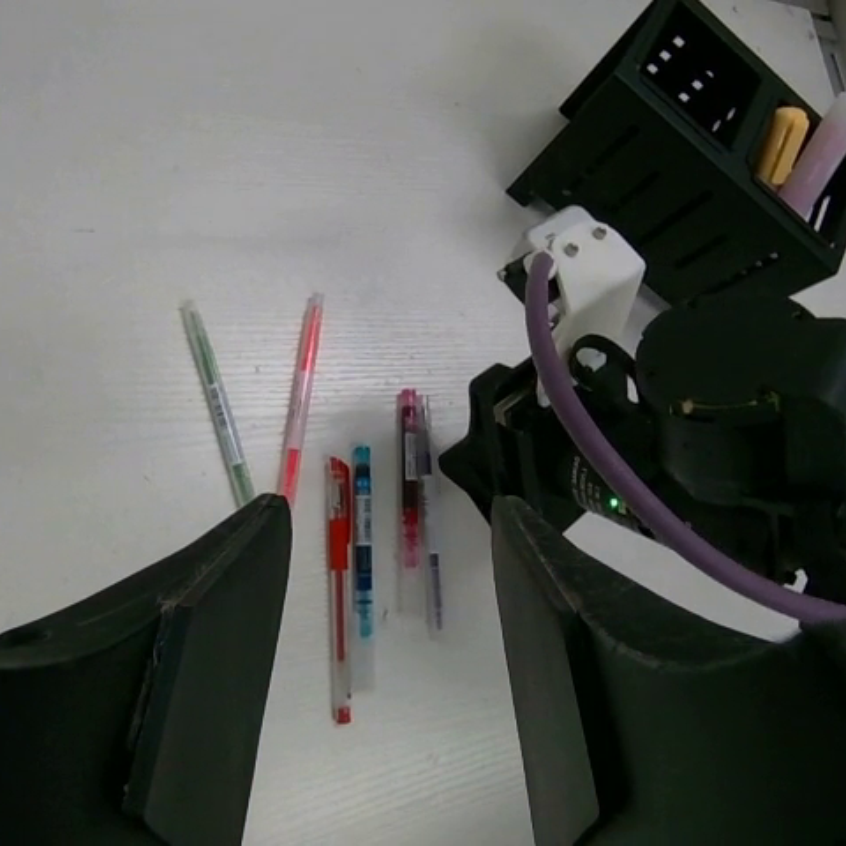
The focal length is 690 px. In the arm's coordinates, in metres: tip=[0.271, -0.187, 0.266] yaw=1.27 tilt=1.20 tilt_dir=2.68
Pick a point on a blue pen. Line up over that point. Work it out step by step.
Blue pen: pixel (362, 457)
Where the gripper would land: (235, 580)
Error right in the image ≈ 0.069 m
Error up in the image ≈ 0.074 m
Image right, in the arm's axes = (cos(yaw), sin(yaw)) = (cos(1.27), sin(1.27)) = (0.296, 0.955)
Image up, in the arm's axes = (-sin(yaw), cos(yaw)) = (-0.955, 0.296)
Move = error right · image right + error up · image up = 0.069 · (0.296, 0.955) + 0.074 · (-0.955, 0.296) = (-0.050, 0.088) m
New position = tip + move = (0.271, -0.187) + (-0.050, 0.088) = (0.221, -0.099) m
Distance to move = √((-0.050)² + 0.088²) = 0.101 m
Lined up before moving (within 0.02 m)? 0.101 ≥ 0.02, so no
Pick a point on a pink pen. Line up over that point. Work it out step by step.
Pink pen: pixel (311, 330)
Where the gripper would land: (235, 580)
Error right in the image ≈ 0.034 m
Error up in the image ≈ 0.150 m
Image right, in the arm's axes = (cos(yaw), sin(yaw)) = (cos(1.27), sin(1.27)) = (0.296, 0.955)
Image up, in the arm's axes = (-sin(yaw), cos(yaw)) = (-0.955, 0.296)
Move = error right · image right + error up · image up = 0.034 · (0.296, 0.955) + 0.150 · (-0.955, 0.296) = (-0.133, 0.077) m
New position = tip + move = (0.271, -0.187) + (-0.133, 0.077) = (0.138, -0.110) m
Distance to move = √((-0.133)² + 0.077²) = 0.154 m
Lined up before moving (within 0.02 m)? 0.154 ≥ 0.02, so no
